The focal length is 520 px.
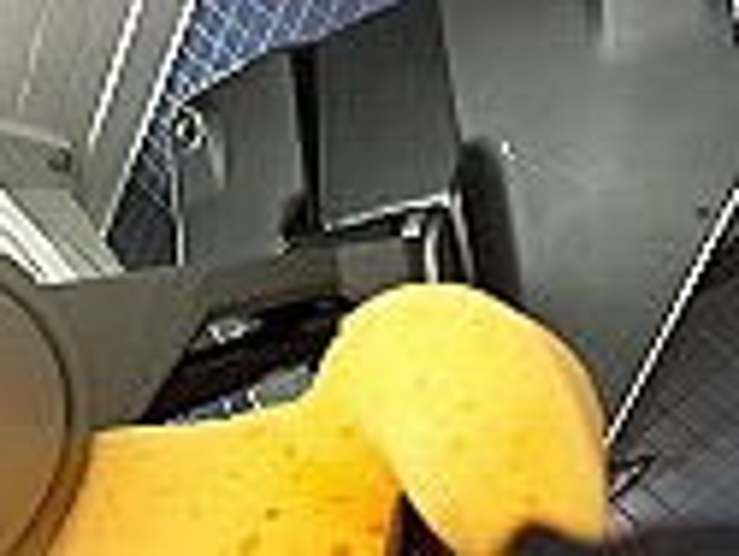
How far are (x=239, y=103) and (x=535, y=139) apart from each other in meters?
0.377

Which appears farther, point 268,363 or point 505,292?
point 505,292

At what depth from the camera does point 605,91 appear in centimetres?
42.4

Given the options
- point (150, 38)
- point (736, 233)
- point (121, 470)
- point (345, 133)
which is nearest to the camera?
point (121, 470)

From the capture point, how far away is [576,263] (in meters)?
0.436

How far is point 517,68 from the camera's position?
463 mm

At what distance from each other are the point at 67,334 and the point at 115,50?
1018 millimetres

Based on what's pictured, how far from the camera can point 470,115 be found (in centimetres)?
48.5

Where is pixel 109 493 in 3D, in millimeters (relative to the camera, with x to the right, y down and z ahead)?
(-80, 67, 158)

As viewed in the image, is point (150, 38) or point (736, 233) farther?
point (150, 38)

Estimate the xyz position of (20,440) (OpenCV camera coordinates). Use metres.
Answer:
(-0.106, 0.049, 0.155)

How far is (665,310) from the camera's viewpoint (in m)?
0.402

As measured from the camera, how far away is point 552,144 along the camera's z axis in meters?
0.447

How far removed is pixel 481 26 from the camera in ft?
1.572

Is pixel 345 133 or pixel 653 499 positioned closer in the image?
pixel 345 133

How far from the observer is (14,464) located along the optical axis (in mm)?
153

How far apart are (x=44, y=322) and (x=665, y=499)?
0.838 meters

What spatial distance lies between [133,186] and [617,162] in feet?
3.487

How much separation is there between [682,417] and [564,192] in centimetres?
46.2

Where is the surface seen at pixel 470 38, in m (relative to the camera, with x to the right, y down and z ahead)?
(0.095, -0.225, 0.486)

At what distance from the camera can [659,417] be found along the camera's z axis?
72.1 cm

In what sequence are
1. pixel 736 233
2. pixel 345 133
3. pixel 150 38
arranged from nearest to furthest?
pixel 736 233, pixel 345 133, pixel 150 38

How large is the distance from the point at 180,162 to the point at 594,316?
1.826ft
